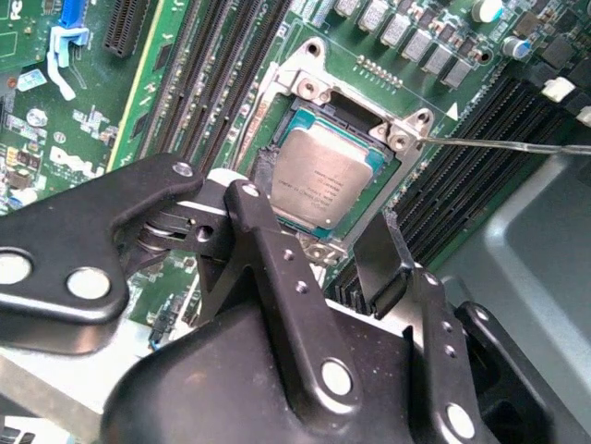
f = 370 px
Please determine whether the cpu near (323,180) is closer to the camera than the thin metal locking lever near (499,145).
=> no
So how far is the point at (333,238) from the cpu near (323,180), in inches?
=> 1.5 inches
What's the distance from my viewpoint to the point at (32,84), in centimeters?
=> 15.2 centimeters
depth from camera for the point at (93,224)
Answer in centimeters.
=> 6.8 centimeters
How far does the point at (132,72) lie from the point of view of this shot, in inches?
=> 5.9 inches
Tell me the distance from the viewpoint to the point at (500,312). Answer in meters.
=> 0.160 meters
